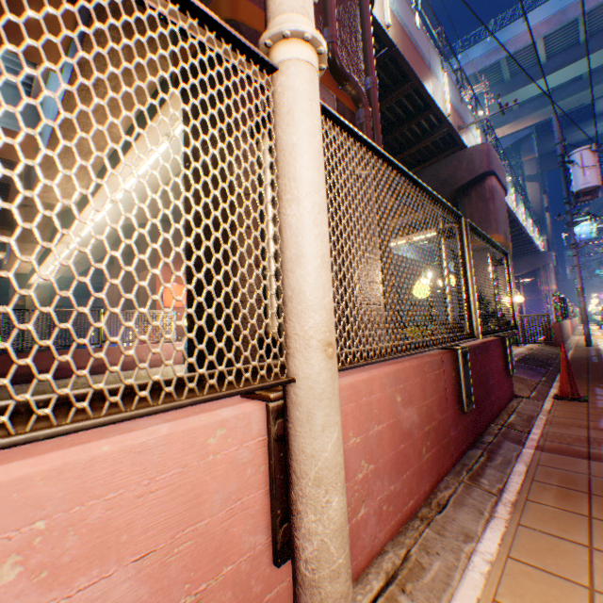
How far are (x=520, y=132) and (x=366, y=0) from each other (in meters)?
46.5

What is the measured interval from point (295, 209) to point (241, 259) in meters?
2.22

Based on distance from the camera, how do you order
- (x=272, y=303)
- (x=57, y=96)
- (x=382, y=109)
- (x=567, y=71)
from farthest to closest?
(x=567, y=71)
(x=382, y=109)
(x=272, y=303)
(x=57, y=96)

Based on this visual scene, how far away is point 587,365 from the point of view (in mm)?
7684

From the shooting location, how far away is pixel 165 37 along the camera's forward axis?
588cm

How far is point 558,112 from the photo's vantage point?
32.4 m

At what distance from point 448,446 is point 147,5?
124 inches

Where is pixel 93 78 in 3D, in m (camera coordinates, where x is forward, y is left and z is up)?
(0.71, 0.49, 0.52)

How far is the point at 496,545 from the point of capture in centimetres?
172

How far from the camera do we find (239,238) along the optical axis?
323 centimetres

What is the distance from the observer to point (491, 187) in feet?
45.4

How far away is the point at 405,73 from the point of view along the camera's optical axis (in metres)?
9.68

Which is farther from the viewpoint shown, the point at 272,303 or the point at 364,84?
the point at 364,84

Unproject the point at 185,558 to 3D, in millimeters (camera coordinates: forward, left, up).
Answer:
(913, 352, -778)

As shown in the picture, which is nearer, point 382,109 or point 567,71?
point 382,109

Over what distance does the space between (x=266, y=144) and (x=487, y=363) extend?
381 cm

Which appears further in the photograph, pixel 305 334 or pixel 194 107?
pixel 194 107

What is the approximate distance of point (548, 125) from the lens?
39.1m

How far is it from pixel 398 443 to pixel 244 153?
3.17 metres

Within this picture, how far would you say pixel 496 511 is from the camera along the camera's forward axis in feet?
6.63

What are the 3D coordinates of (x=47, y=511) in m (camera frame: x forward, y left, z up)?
(0.70, 0.59, -0.49)

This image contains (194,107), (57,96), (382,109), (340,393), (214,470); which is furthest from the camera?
(382,109)

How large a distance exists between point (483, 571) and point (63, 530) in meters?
1.90
